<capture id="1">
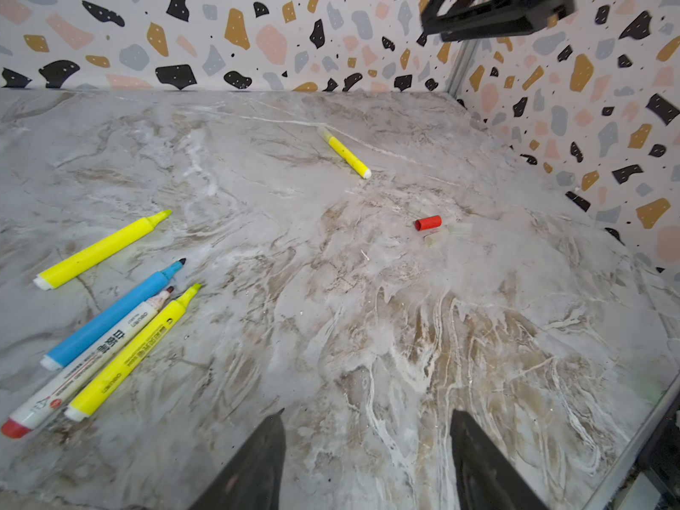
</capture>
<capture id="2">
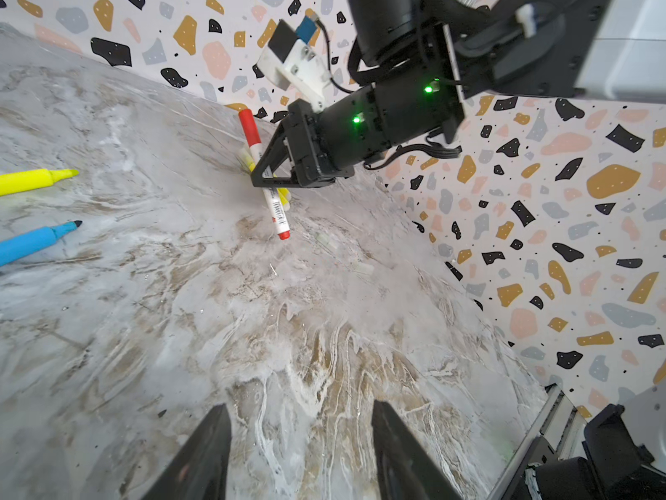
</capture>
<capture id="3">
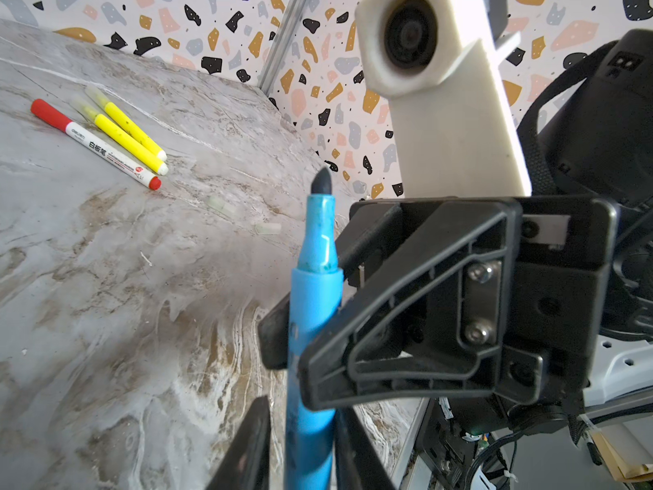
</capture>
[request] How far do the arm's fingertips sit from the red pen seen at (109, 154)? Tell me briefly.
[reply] 13.7 inches.
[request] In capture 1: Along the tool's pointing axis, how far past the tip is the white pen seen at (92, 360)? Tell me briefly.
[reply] Something like 4.3 inches.
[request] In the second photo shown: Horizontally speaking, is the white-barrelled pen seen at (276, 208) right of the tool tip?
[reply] No
